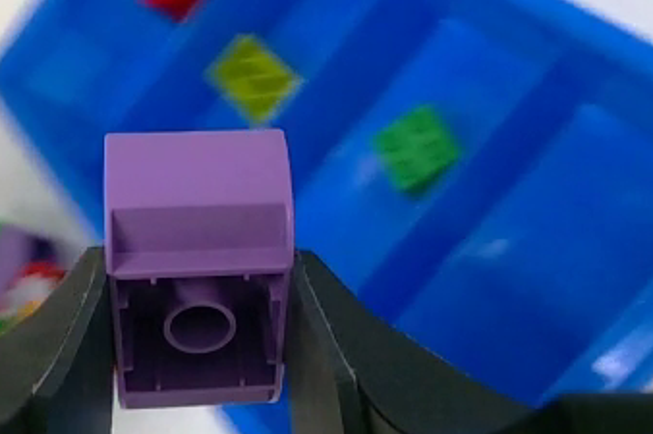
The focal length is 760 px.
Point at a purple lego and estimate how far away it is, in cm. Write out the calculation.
Position in the image: (199, 199)
Edge pixels: (109, 270), (291, 265)
Apparent size = sqrt((291 - 109)^2 + (270 - 265)^2) = 182 px
Physical size: about 3.0 cm
Depth = focal length * physical size / apparent size = 760 * 3.0 / 182 = 12.5 cm
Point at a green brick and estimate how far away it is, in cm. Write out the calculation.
Position in the image: (416, 147)
Edge pixels: (387, 171), (449, 131)
Apparent size = sqrt((449 - 387)^2 + (171 - 131)^2) = 74 px
Physical size: about 3.2 cm
Depth = focal length * physical size / apparent size = 760 * 3.2 / 74 = 32.9 cm
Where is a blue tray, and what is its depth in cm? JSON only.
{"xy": [617, 180], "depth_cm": 31.1}
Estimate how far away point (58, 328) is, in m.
0.100
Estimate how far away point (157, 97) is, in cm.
40.9
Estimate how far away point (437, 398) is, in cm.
7.6
